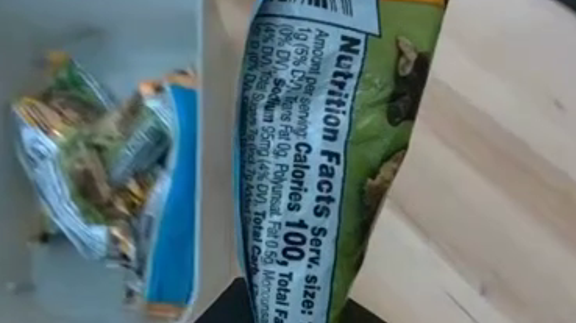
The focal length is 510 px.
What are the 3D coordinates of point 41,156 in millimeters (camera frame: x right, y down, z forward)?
(-133, -3, 261)

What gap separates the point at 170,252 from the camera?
23.7 cm

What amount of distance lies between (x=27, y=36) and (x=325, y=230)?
284 mm

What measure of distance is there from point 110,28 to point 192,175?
12.5 centimetres

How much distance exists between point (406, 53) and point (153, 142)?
0.670 ft

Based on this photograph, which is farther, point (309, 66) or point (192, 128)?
point (192, 128)

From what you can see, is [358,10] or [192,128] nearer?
[358,10]

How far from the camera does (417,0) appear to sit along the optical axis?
0.08m

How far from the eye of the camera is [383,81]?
0.08 metres

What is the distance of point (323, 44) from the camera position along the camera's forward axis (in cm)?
7.5

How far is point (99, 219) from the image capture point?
236 mm

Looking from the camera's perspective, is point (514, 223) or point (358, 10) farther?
point (514, 223)

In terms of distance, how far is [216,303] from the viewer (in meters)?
0.09

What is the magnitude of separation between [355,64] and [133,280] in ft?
0.66

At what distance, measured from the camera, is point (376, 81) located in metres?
0.08

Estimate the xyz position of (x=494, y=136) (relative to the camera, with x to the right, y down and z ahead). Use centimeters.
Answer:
(10.5, -1.2, 27.4)

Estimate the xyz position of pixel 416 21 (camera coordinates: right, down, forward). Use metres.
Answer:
(0.018, -0.020, 0.078)

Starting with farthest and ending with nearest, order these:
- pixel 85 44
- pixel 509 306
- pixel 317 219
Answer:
pixel 85 44
pixel 509 306
pixel 317 219

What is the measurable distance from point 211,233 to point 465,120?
0.489ft

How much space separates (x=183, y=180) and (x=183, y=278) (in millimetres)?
48

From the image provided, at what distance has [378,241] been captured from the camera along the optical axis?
0.27 meters

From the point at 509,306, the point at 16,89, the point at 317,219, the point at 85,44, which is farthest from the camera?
the point at 85,44

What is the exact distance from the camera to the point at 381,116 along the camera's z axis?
0.249 feet
